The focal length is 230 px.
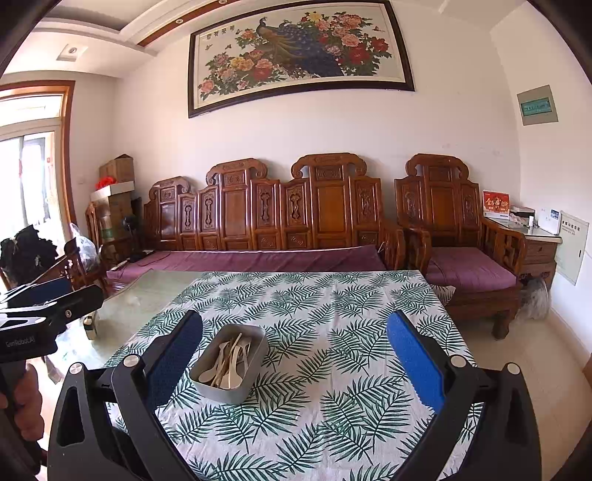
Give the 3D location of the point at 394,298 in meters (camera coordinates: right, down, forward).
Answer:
(0.330, 0.160, 0.694)

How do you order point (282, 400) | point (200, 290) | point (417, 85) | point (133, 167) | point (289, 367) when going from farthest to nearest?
point (133, 167), point (417, 85), point (200, 290), point (289, 367), point (282, 400)

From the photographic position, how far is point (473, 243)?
1.282 metres

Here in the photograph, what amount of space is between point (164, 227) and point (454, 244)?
2.406 meters

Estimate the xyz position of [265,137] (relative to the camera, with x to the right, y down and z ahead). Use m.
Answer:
(-0.216, -0.838, 1.542)

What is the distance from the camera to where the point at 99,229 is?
1.506 m

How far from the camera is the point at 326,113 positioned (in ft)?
4.612

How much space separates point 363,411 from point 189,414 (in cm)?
34.3

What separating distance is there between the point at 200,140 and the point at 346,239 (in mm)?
1427

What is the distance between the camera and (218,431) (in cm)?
30.5

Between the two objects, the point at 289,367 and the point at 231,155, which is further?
the point at 231,155

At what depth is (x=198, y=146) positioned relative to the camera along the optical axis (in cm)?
165.7

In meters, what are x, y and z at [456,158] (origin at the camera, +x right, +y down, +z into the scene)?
(1.176, -0.660, 1.251)

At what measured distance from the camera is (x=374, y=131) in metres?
1.378

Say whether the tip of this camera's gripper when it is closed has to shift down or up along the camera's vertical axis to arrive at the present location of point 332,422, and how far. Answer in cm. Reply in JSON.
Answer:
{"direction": "down", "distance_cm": 27.7}

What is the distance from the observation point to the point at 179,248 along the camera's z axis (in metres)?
1.818

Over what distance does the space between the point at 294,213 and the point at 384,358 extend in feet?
4.099

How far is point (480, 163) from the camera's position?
4.017 ft

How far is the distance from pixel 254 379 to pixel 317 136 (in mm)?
1523

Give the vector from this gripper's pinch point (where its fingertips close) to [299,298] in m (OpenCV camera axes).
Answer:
(0.013, 0.129, 0.635)

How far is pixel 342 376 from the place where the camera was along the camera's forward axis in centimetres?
43.1

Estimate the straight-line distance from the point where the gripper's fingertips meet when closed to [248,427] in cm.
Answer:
35.8

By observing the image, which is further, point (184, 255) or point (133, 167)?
point (133, 167)

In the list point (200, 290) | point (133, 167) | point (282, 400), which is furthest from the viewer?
point (133, 167)

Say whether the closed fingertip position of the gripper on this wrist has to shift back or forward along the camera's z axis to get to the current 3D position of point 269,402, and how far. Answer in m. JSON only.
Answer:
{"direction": "forward", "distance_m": 0.248}

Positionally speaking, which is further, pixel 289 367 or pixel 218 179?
pixel 218 179

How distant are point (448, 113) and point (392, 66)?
543 millimetres
